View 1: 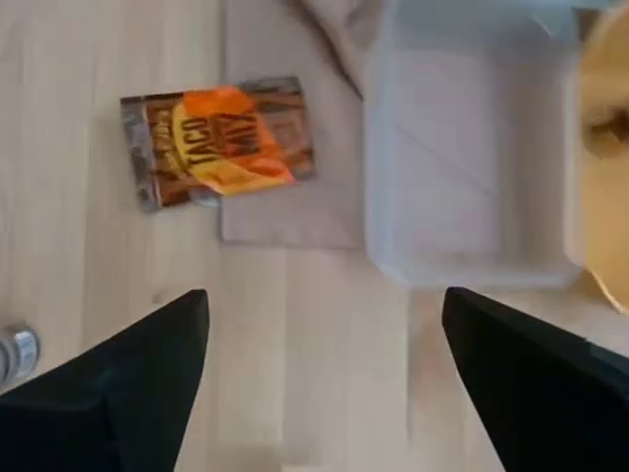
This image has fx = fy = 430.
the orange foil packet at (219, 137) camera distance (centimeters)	28.8
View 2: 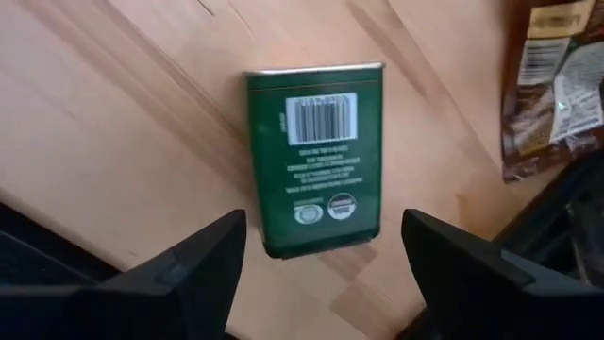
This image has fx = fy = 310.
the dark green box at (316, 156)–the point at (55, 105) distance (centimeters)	11.4
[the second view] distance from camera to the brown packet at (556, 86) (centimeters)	16.9
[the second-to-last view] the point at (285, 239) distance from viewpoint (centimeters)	30.6
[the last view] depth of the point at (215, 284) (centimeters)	7.5
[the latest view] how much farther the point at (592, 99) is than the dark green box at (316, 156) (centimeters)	4.7
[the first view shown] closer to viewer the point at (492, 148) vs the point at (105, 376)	point at (105, 376)
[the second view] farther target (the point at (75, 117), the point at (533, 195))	point at (533, 195)
